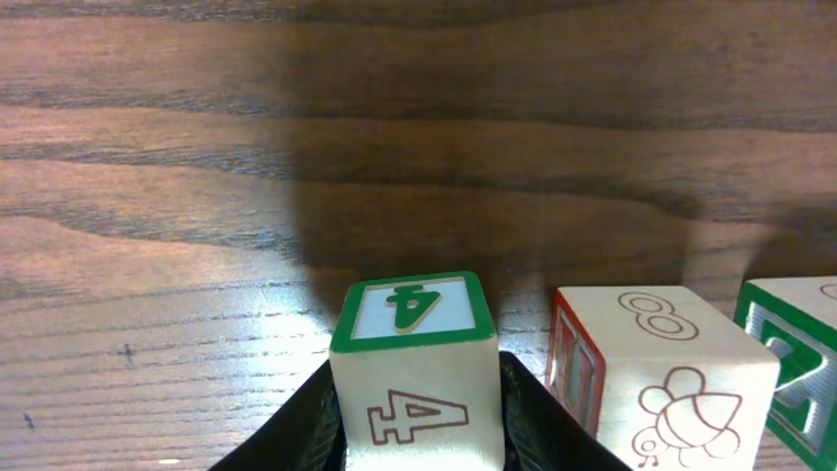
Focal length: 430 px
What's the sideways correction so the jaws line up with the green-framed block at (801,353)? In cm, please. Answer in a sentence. The TCP must translate sideways to align with the green-framed block at (801,353), by 7.8 cm right.
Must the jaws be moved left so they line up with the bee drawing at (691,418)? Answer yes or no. no
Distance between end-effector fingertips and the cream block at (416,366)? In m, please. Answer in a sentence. The straight-line distance between the gripper tips and the cream block at (416,366) is 0.024 m.
